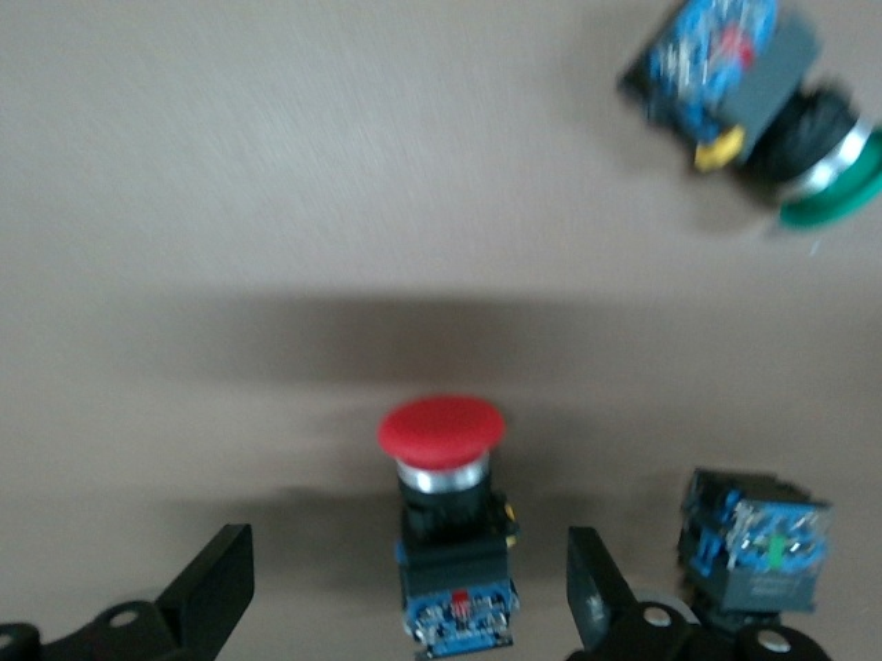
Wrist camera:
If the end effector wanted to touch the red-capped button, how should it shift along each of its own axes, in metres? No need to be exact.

Shift 0.01 m right, 0.03 m up and 0.01 m back.

